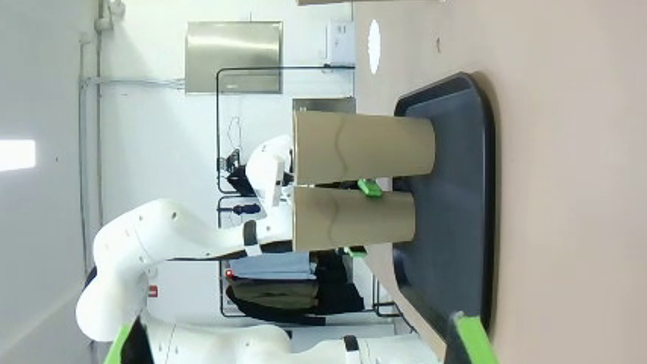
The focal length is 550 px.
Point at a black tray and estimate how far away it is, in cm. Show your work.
Pixel: (444, 269)
Endpoints: (443, 81), (443, 334)
Span in the image = 334 - 81 = 253 px
True span ≈ 26.0 cm
Distance from the camera = focal length · true span / span in the image = 550 · 26.0 / 253 = 56.5 cm
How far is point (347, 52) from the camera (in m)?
4.186
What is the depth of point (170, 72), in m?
4.231
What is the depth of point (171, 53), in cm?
422.3
